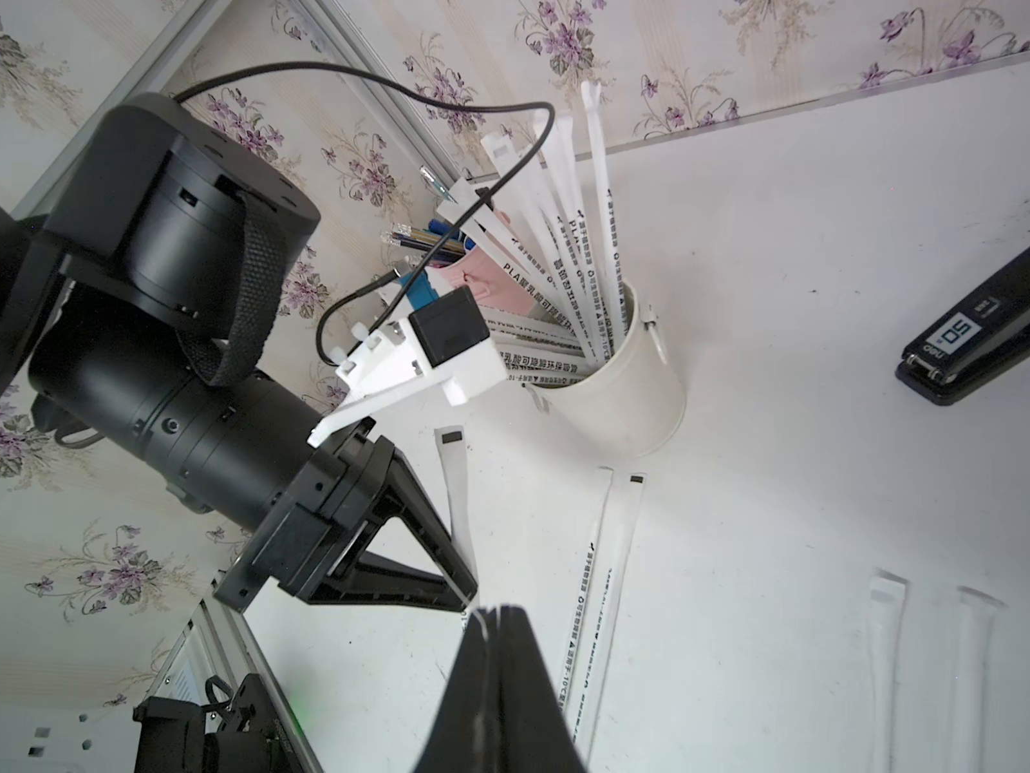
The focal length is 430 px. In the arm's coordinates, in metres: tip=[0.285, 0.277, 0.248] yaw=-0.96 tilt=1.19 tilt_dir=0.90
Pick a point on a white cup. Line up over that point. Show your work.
White cup: at (624, 406)
Where the gripper would land: (728, 691)
Offset right in the picture ≈ -0.009 m
Offset up in the picture ≈ 0.150 m
Picture right, in the arm's axes = (cos(yaw), sin(yaw)) = (cos(-0.96), sin(-0.96)) = (0.574, -0.819)
Picture up, in the arm's axes = (-sin(yaw), cos(yaw)) = (0.819, 0.574)
Move = offset right · picture right + offset up · picture up = -0.009 · (0.574, -0.819) + 0.150 · (0.819, 0.574) = (0.118, 0.093) m
Target = tip + move = (0.285, 0.277) + (0.118, 0.093) = (0.403, 0.370) m
Length of the move = √(0.118² + 0.093²) = 0.150 m
Lined up before the move (within 0.02 m)? 0.150 ≥ 0.02, so no
